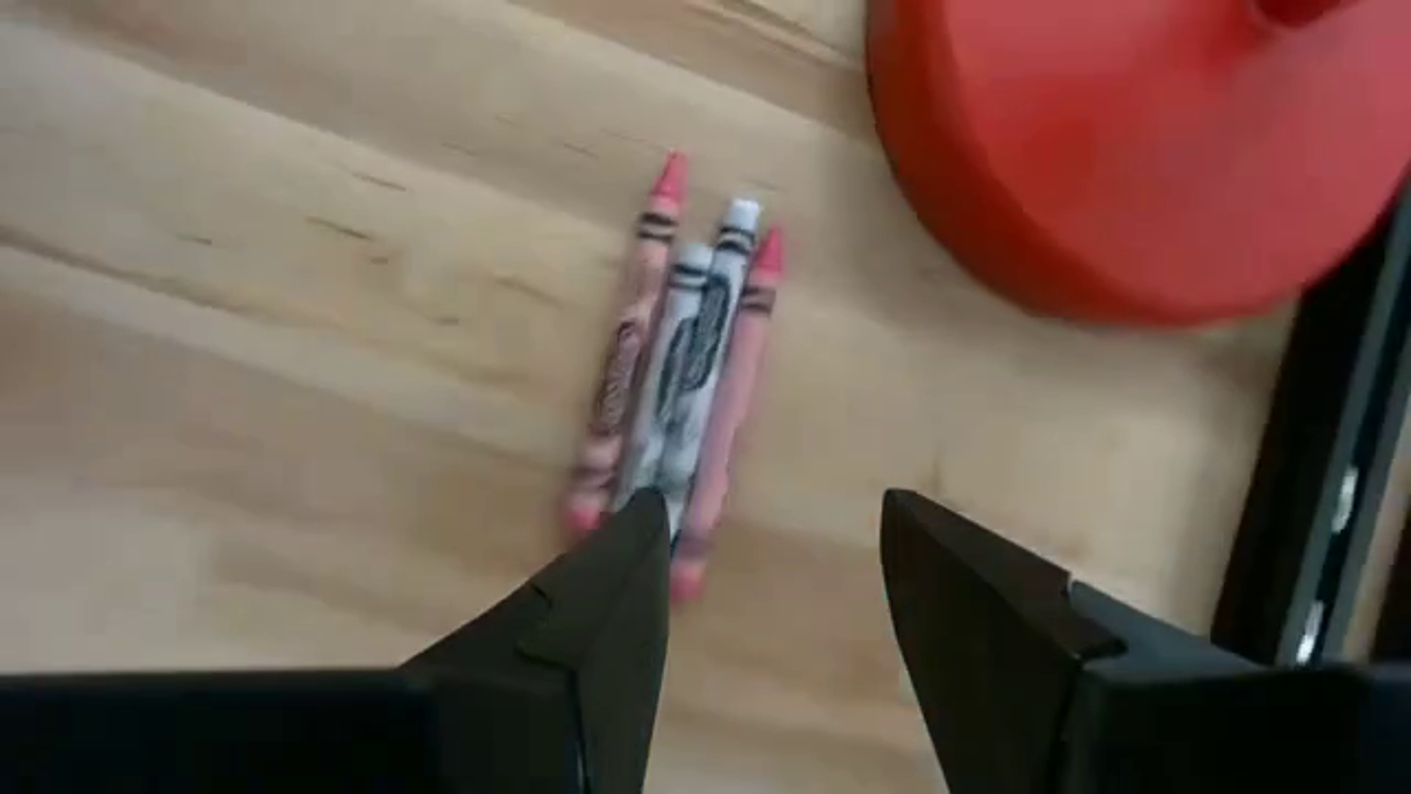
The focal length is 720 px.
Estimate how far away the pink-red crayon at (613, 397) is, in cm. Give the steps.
Real span ≈ 9.5 cm
Edge pixels: (579, 531), (677, 153)
Span in the image = √((677 - 579)² + (531 - 153)²) = 390 px
Depth = focal length · real span / span in the image = 720 · 9.5 / 390 = 17.5 cm
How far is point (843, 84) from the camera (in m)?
0.183
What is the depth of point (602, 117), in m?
0.174
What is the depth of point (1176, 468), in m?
0.199
